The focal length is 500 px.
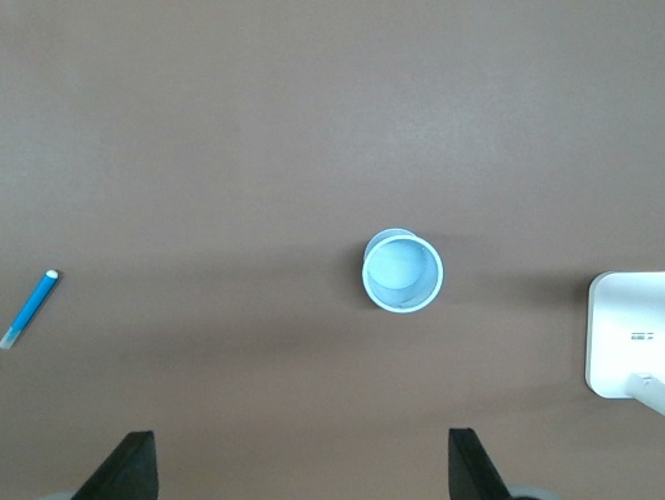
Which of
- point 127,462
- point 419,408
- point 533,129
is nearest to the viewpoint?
point 127,462

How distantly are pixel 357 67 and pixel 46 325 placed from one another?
0.548 meters

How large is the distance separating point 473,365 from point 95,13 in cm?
67.1

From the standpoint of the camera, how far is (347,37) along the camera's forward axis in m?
0.621

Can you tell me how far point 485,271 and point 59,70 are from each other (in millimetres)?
614

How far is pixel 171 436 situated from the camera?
698 mm

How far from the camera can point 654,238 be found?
62.9cm

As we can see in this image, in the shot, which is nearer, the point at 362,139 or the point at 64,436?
the point at 362,139

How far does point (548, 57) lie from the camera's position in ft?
2.002

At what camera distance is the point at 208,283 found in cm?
66.9

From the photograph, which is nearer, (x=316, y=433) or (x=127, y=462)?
(x=127, y=462)

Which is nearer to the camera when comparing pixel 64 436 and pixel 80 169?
pixel 80 169

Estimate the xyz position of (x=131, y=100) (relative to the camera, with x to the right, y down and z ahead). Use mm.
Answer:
(-261, -193, 645)

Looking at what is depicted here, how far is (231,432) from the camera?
0.693m

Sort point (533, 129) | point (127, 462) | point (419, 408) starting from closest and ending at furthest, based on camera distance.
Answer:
point (127, 462) → point (533, 129) → point (419, 408)

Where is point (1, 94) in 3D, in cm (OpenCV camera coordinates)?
(-43.6, -20.5, 65.4)

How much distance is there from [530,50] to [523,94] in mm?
53

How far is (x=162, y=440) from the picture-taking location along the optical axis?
0.700 m

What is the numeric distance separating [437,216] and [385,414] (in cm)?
27.8

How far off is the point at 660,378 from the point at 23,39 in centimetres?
93.1

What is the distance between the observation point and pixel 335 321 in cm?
66.5

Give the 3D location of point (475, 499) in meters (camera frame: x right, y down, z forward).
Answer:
(0.034, 0.060, 0.117)

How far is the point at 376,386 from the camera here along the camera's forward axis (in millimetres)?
673
